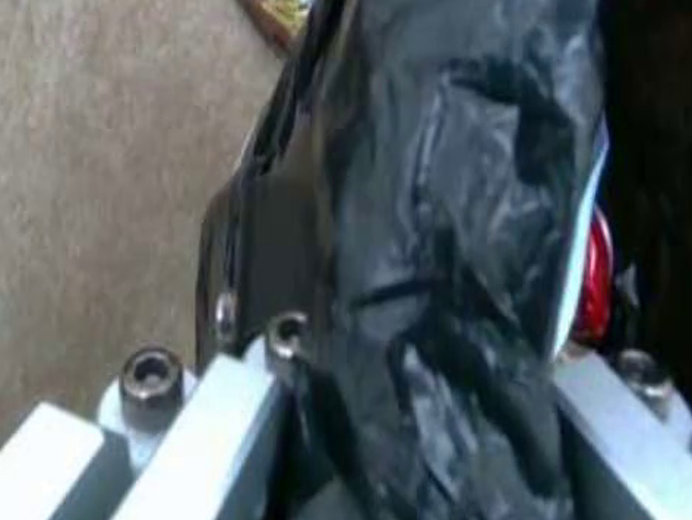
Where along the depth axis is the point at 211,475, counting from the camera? 75 millimetres.
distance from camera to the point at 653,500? 74 millimetres.
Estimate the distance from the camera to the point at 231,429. 80 millimetres.
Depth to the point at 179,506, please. 71 millimetres.
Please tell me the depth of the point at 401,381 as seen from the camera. 73 millimetres.
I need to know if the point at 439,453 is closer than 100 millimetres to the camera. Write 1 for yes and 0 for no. 1
